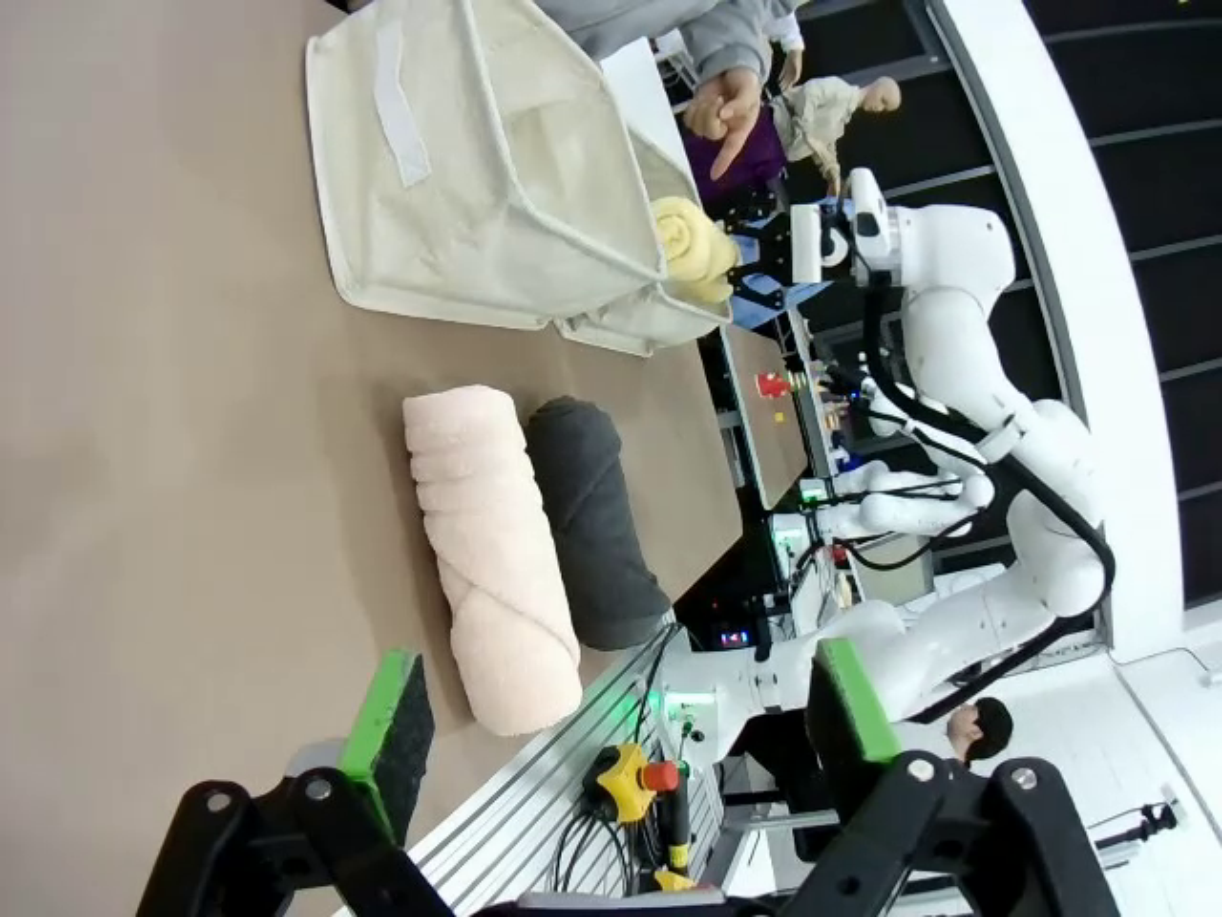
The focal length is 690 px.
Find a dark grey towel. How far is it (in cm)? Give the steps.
Position in the image: (617, 600)
Edge pixels: (555, 399), (631, 644)
Apparent size = √((631 - 555)² + (644 - 399)²) = 257 px
Physical size ≈ 20.6 cm
Distance from the camera = focal length × physical size / apparent size = 690 × 20.6 / 257 = 55.3 cm
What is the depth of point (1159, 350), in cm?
317.8
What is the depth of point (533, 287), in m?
0.484
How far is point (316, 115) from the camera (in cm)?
39.4
